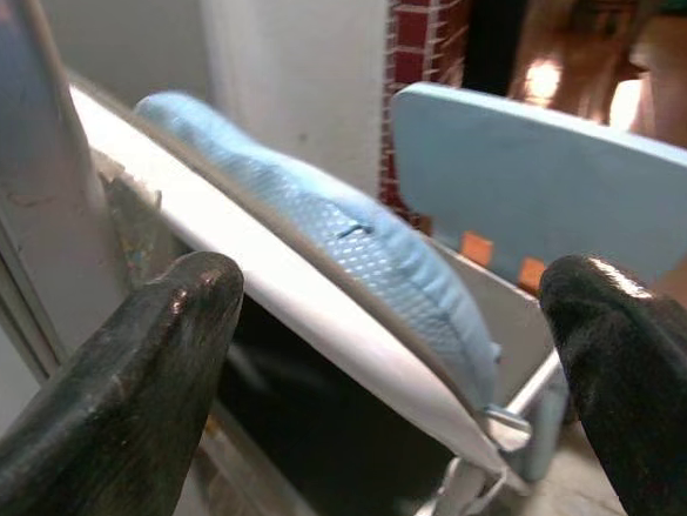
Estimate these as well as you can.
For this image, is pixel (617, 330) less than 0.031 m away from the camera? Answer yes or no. no
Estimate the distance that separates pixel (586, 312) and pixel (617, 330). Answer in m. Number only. 0.009
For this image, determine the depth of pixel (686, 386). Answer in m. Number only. 0.061
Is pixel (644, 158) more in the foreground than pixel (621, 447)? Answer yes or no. no
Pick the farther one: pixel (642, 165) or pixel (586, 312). pixel (642, 165)
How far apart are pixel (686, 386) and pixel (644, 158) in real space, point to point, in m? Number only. 0.473
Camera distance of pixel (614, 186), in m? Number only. 0.483
